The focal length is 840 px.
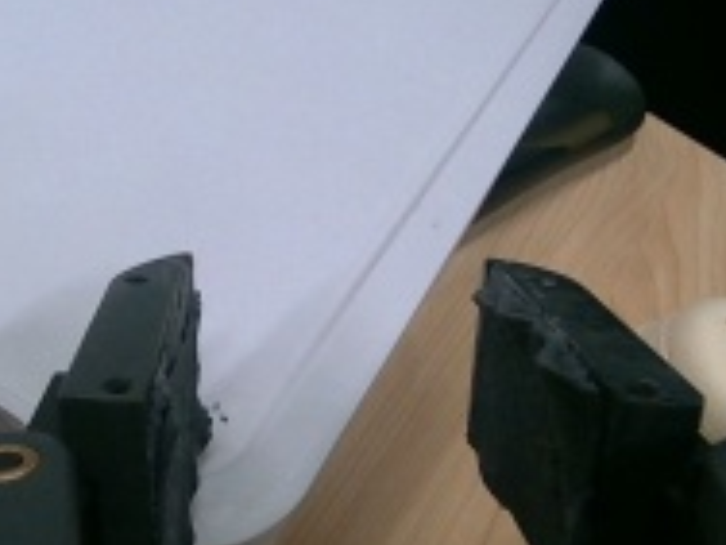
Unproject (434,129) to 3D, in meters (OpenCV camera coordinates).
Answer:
(0.013, -0.028, 0.172)

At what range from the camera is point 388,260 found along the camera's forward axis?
0.140 meters

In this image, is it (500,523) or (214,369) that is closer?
(214,369)

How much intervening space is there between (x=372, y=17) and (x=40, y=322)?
0.123 m

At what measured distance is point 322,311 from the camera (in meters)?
0.129

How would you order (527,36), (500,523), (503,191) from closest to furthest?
(527,36) → (500,523) → (503,191)

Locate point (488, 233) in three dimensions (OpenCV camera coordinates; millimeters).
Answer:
(62, -19, 443)

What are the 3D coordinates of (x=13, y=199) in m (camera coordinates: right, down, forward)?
(-0.052, -0.011, 0.119)

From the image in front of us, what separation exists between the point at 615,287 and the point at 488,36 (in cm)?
27.1

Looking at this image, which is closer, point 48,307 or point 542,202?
point 48,307

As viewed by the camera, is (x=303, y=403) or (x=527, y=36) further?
(x=527, y=36)

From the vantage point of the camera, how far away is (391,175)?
0.157 metres

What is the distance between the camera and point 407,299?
13.6 centimetres

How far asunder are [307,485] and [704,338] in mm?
276

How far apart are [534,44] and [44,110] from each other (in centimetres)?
12.0

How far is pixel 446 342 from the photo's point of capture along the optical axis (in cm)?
37.8

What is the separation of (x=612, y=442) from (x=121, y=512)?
0.143 ft

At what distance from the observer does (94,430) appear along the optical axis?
70mm

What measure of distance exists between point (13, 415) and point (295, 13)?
126 mm

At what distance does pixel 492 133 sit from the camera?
6.95 inches

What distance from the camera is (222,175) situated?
0.143m

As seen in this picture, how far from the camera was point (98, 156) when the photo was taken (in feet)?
0.446

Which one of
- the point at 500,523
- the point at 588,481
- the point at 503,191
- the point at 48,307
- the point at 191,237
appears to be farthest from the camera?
the point at 503,191
